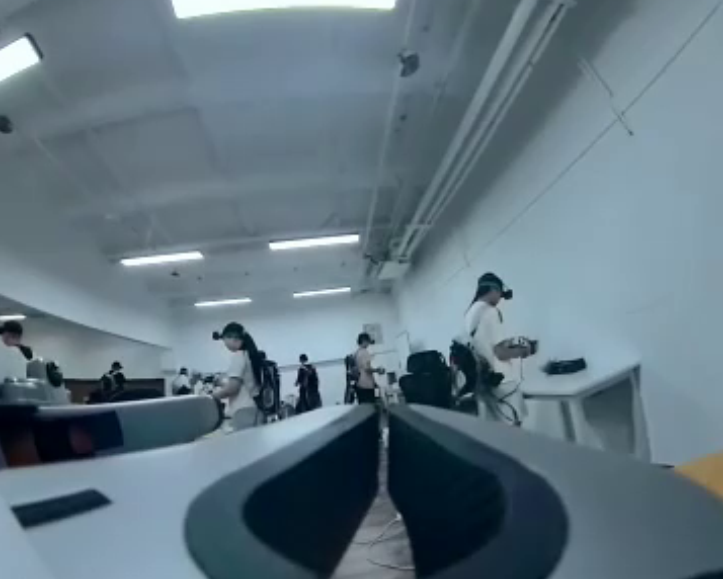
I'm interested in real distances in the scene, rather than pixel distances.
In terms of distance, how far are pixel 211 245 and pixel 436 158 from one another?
3336 millimetres

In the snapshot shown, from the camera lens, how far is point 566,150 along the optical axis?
1664mm

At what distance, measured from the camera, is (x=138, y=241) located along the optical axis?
4107 mm

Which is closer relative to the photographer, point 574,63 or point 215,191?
point 574,63

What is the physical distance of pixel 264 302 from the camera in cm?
534.1

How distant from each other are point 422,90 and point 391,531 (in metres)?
3.464

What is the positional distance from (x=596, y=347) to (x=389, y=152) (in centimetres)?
281.2

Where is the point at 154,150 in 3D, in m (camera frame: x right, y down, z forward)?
(-2.171, -1.376, 2.674)

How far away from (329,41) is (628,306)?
278.5 centimetres

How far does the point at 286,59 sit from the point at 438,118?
1.612 m

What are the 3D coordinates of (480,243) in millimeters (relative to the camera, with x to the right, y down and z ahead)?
(1230, -459, 2970)

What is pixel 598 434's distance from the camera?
162.8cm

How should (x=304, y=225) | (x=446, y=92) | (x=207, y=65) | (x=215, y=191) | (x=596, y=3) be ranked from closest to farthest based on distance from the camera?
(x=596, y=3)
(x=207, y=65)
(x=446, y=92)
(x=215, y=191)
(x=304, y=225)

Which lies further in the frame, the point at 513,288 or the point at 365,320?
the point at 365,320

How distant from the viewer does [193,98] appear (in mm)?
2217

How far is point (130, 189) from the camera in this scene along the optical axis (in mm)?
3114

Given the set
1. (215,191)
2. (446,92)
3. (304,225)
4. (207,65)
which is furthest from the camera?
(304,225)

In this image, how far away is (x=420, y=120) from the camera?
284.0 cm

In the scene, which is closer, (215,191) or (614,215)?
(614,215)

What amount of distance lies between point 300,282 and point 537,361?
4.080 m

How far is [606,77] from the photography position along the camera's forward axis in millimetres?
1190

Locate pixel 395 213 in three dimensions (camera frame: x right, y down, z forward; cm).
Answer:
(47.2, -105.0, 410.7)

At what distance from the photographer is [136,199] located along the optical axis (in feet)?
10.805
